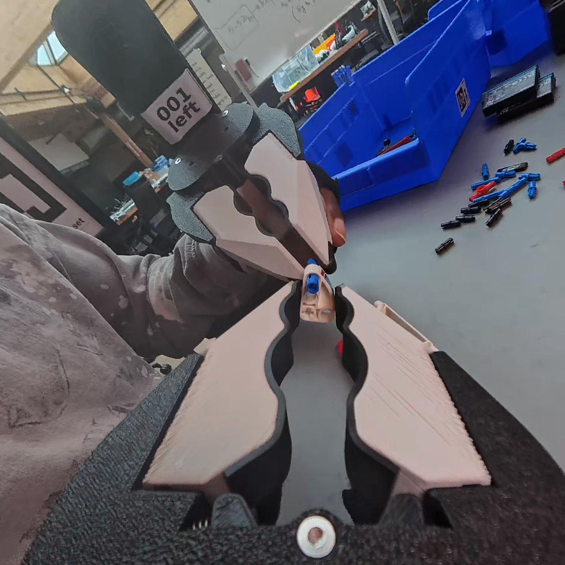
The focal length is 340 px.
Question: Which is the closer of the two, point x=196, y=397 or point x=340, y=437?
Answer: It's point x=196, y=397.

Question: Tell me the distance between the camera and the blue pin seen at x=312, y=282. (Unit: cm)
Answer: The depth is 13 centimetres.

Question: Compute the depth of the white connector seen at x=316, y=307 in camera coordinates. (Unit: cm)
Answer: The white connector seen at x=316, y=307 sits about 14 centimetres away.

Question: Check whether point x=525, y=316 lies at a greater depth than point x=214, y=265. Reply YES or NO.
Answer: NO

